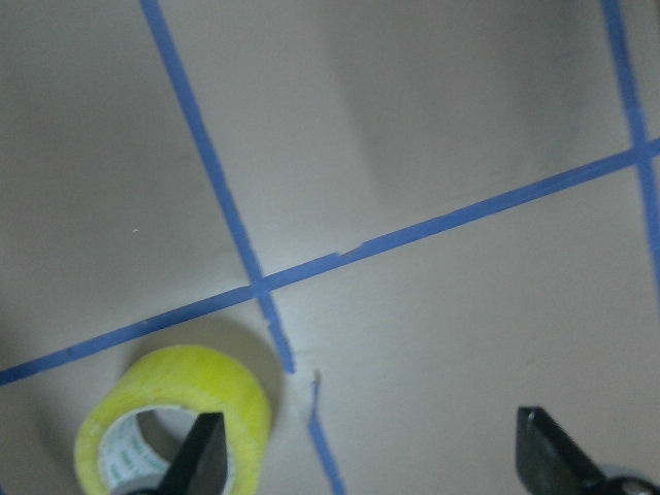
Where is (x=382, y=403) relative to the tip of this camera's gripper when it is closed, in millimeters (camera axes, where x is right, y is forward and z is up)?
(22, 161, -46)

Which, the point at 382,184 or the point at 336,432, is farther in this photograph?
the point at 336,432

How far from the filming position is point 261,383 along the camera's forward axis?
0.318 m

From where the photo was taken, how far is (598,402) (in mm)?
319

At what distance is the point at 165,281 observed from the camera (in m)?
0.300

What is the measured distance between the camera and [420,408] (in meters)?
0.322

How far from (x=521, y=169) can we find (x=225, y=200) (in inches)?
6.93

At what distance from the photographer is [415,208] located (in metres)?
0.288

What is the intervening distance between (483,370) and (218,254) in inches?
7.36

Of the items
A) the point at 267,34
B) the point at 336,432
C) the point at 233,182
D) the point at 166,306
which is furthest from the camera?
the point at 336,432

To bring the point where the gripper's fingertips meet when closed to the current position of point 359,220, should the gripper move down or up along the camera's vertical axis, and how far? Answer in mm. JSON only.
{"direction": "up", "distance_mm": 75}

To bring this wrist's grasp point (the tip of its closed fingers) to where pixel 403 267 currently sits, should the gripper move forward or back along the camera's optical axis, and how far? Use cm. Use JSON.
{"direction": "forward", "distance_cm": 13.7}

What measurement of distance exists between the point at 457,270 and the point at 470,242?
0.019 meters

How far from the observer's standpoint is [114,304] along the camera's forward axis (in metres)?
0.304

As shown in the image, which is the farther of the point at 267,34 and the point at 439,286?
the point at 439,286

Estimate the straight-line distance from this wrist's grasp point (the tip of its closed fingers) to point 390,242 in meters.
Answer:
0.148

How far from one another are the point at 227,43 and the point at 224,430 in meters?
0.209

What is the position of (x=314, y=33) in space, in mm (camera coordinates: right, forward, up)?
(-10, 264, 119)

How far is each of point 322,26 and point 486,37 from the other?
3.57 inches

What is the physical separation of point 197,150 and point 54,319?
14.6 cm

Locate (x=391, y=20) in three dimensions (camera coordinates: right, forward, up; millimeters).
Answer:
(33, 262, 126)

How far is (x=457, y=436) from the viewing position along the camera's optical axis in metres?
0.327

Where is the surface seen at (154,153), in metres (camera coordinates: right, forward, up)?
(-0.103, 0.279, 0.056)

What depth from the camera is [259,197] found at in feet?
0.940

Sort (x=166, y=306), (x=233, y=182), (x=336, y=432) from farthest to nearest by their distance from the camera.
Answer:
(x=336, y=432) → (x=166, y=306) → (x=233, y=182)

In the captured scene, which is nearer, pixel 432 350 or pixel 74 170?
pixel 74 170

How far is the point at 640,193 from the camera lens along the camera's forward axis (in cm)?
28.4
